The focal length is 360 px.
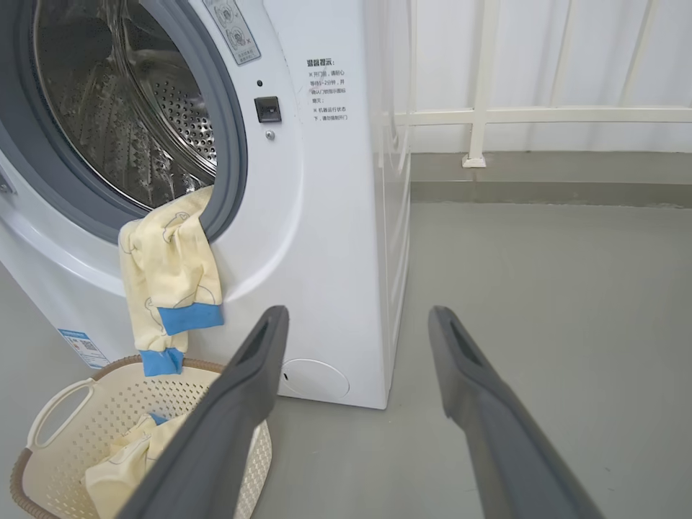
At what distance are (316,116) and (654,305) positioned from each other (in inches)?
29.69

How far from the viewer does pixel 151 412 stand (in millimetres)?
560

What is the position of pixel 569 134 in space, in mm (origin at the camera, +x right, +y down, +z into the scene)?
(709, -398, 1117)

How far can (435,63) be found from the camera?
1013 mm

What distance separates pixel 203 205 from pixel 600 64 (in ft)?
3.596

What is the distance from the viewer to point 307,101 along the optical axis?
28.2cm

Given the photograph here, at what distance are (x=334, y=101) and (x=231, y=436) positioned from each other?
0.266 metres

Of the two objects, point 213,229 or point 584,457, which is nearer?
point 213,229

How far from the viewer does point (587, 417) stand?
511mm

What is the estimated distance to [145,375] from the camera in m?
0.500

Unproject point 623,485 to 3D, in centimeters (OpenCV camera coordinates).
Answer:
(35.0, 28.6, 43.3)

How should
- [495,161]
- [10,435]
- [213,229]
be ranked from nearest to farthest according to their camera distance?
[213,229]
[10,435]
[495,161]

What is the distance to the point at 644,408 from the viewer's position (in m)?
0.511

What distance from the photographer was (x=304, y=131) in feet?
0.978

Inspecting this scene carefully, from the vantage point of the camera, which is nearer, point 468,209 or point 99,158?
point 99,158

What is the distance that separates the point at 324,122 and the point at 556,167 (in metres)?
1.029

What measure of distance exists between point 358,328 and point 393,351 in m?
0.135

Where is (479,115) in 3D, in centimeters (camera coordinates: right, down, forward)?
(38.8, -41.8, 103.0)

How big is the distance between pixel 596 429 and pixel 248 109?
607 mm

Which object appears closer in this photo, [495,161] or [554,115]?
[554,115]

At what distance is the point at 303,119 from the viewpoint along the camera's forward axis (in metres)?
0.293

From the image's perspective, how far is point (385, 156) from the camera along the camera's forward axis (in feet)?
1.154

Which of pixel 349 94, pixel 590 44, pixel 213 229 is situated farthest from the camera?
pixel 590 44
